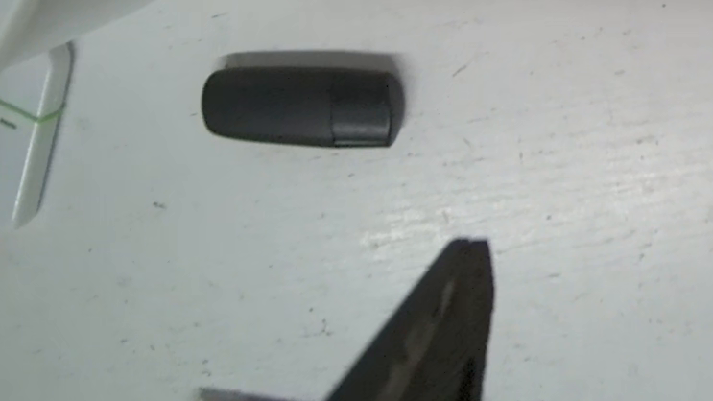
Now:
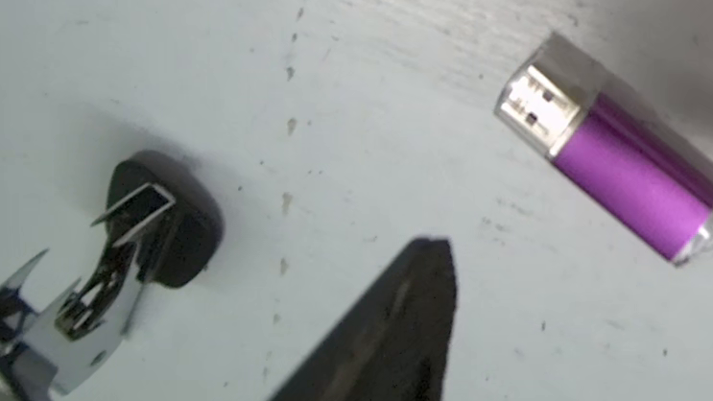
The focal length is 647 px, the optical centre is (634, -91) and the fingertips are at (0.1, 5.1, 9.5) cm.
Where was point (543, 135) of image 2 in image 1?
out of view
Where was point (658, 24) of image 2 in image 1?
[255, 345]
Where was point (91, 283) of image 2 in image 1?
out of view
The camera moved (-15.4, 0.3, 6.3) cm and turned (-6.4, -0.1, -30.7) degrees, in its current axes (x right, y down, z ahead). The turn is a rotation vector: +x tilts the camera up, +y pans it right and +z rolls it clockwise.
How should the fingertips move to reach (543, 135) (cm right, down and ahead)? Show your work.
Same point in image 1: out of view, so can't triangulate
Depth by eye ≈ 13.2 cm
Right of the camera ≈ -1.9 cm
Down from the camera ≈ 4.3 cm
Offset = (right, down, depth) − fingertips = (-1.9, 4.3, 13.2) − (0.1, 5.1, 9.5) = (-2.0, -0.8, 3.7) cm
Between the fingers? no
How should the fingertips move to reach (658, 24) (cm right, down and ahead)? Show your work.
Same point in image 1: (255, 345)
Lens distortion: small
Corrected for the turn = (255, 345) rotated by (6.4, 0.1, 30.7) degrees = (131, 15)
Shift in x = 131 − 658 = -527 px
Pixels from centre = 131 − 634 = -503 px
Depth = (focal length × move right − pixels from centre × move ahead) ÷ shift = (647 × (-15.4) − (-503) × 6.3) ÷ (-527) = (-9963.8 − (-3168.9)) ÷ (-527) = -6794.9 ÷ (-527) = 12.9 cm
Right of the camera ≈ 0.5 cm
Down from the camera ≈ 2.1 cm
Offset = (right, down, depth) − fingertips = (0.5, 2.1, 12.9) − (0.1, 5.1, 9.5) = (0.4, -3.0, 3.4) cm
Between the fingers? no
